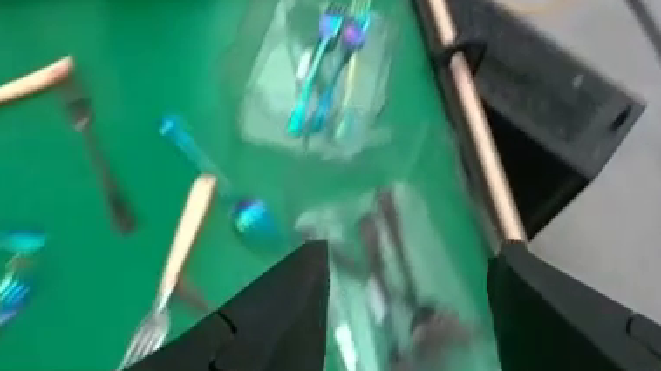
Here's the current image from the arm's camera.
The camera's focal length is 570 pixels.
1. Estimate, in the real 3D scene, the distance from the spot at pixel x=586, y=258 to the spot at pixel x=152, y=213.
130.9 centimetres.
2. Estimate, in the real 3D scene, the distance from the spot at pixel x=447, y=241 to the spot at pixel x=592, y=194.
122.5 centimetres.
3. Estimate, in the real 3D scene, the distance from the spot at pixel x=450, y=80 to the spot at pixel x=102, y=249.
43.1 centimetres.
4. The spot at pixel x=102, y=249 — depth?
55.1 centimetres.
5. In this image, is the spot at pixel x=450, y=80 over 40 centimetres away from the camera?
Yep.
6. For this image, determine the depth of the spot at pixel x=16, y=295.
51.9 centimetres.
